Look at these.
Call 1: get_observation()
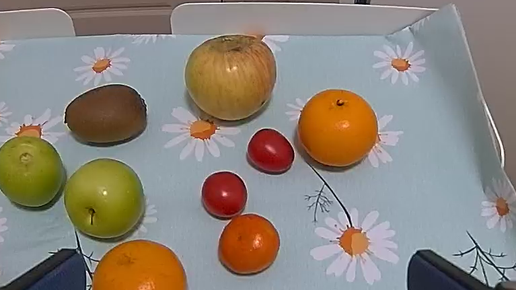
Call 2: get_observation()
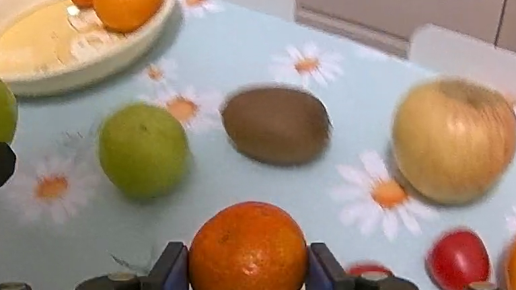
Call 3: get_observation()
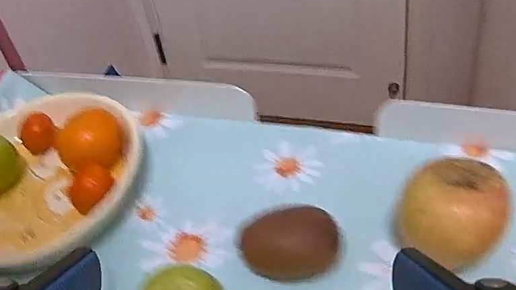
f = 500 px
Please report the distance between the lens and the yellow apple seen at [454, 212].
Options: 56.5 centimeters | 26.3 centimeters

26.3 centimeters

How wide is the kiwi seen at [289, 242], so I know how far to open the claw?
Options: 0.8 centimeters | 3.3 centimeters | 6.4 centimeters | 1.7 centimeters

6.4 centimeters

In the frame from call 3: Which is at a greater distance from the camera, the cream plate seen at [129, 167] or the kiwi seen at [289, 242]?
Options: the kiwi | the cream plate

the cream plate

